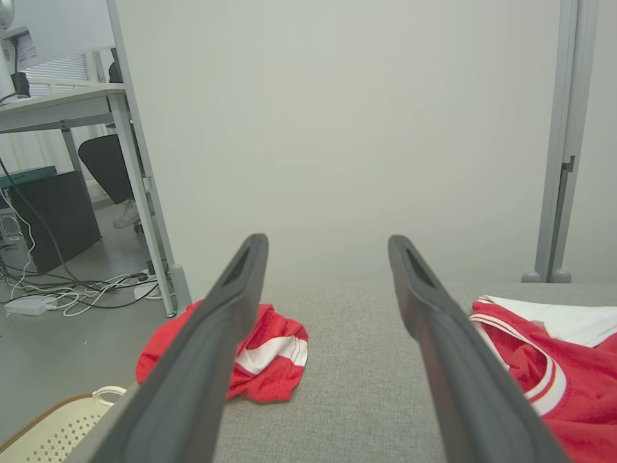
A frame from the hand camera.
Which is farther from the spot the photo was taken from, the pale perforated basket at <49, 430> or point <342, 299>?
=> The pale perforated basket at <49, 430>.
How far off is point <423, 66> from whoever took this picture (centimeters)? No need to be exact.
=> About 61 centimeters.
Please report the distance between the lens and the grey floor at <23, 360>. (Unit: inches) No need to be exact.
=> About 42 inches.
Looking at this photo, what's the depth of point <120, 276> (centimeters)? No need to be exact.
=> About 152 centimeters.
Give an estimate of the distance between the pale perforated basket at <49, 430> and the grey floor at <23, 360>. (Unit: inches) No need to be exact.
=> About 25 inches.
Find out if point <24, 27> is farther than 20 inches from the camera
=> Yes.
